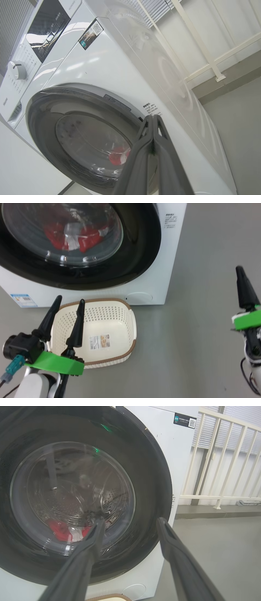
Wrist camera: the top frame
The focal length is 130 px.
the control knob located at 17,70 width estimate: 4.3 cm
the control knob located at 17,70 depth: 36.0 cm
